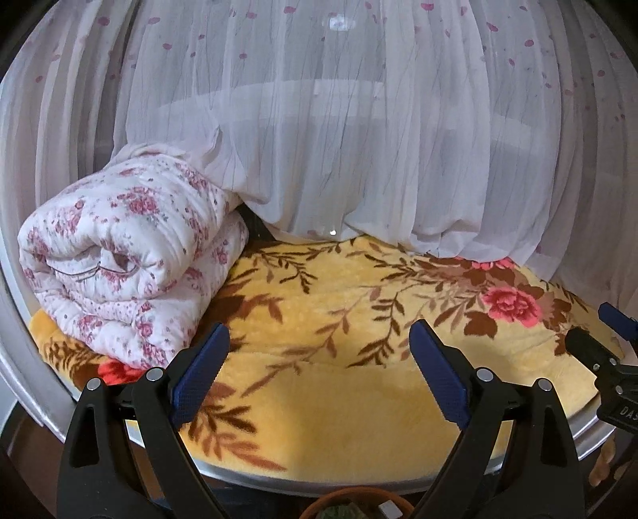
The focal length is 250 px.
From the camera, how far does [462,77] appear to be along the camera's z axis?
471 millimetres

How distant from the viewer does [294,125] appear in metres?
0.56

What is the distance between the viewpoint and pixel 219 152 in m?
0.51

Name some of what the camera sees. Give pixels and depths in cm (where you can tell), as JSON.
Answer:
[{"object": "orange trash pot", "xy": [319, 506]}, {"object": "rolled white quilt", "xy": [131, 259], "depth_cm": 27.6}, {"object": "yellow floral blanket", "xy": [359, 391], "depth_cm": 31.1}, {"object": "sheer curtain", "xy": [359, 139], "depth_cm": 59.1}]

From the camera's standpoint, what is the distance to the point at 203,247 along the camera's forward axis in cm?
44.0

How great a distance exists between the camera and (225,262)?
54.4cm

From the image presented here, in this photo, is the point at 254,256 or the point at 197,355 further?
the point at 254,256

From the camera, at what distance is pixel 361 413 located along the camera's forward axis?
0.28 metres

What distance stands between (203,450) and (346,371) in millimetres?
243

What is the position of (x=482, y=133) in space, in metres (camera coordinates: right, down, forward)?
(0.462, -0.360, 0.522)

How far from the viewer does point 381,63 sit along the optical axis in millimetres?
490

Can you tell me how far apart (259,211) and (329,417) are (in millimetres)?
514

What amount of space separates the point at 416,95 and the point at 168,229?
0.65 m

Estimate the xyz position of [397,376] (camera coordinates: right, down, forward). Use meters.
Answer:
(0.118, 0.180, 0.336)

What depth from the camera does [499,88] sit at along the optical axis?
0.47 metres

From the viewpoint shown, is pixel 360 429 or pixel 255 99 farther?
pixel 255 99

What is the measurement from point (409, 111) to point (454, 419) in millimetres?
663

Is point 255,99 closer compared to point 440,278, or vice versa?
point 255,99
